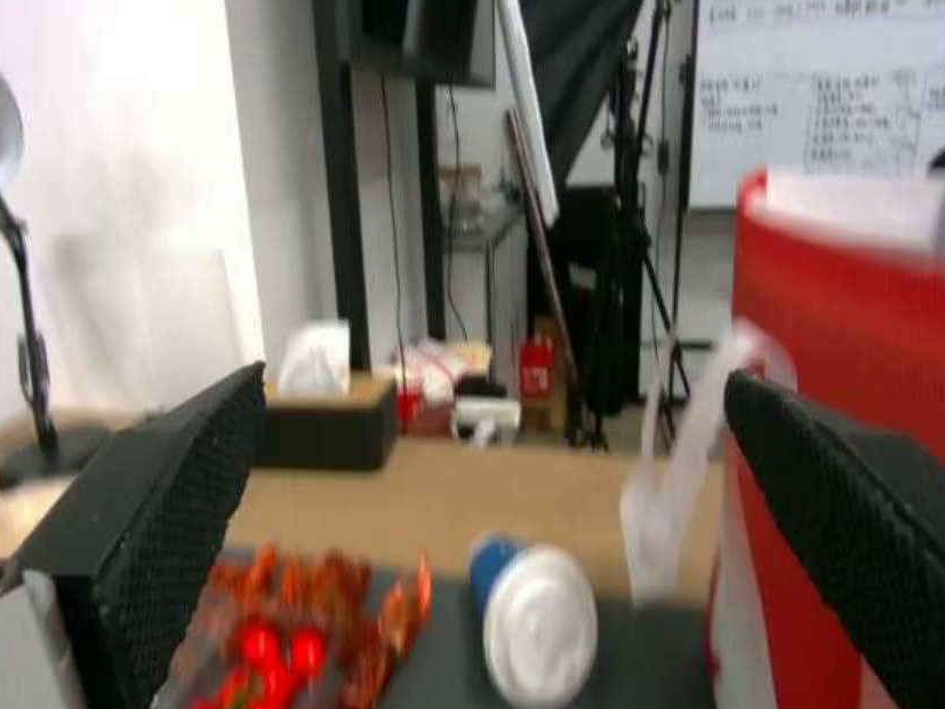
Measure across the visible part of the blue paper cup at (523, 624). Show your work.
Real span ~ 8.8 cm
Opposite edges: (481, 633), (597, 611)
Span in the image = sqrt((597 - 481)**2 + (633 - 611)**2) = 118 px
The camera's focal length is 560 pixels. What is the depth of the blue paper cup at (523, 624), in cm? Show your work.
Distance = focal length * real span / span in the image = 560 * 8.8 / 118 = 41.8 cm
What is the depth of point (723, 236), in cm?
262.7
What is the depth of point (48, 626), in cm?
6.3
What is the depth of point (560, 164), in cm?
123.0
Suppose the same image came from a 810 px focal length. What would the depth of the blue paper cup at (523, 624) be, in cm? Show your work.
Distance = focal length * real span / span in the image = 810 * 8.8 / 118 = 60.4 cm
